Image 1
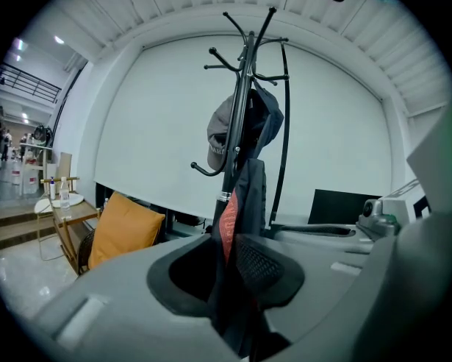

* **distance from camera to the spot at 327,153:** 62.5 cm
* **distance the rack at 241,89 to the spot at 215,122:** 12.6 cm
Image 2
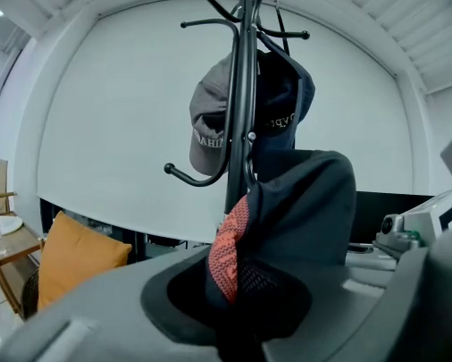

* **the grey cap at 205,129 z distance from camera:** 22.5 cm
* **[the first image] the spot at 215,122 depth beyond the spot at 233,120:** 5.1 cm
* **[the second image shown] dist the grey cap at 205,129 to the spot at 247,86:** 9.6 cm
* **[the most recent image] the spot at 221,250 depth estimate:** 7.6 cm
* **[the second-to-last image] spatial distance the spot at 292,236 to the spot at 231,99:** 39.4 cm
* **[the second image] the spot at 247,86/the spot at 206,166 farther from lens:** the spot at 206,166
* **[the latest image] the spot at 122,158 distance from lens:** 52.7 cm
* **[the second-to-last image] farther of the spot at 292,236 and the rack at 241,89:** the rack at 241,89
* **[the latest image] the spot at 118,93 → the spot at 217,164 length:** 74.8 cm
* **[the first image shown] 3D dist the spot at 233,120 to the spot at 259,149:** 11.8 cm
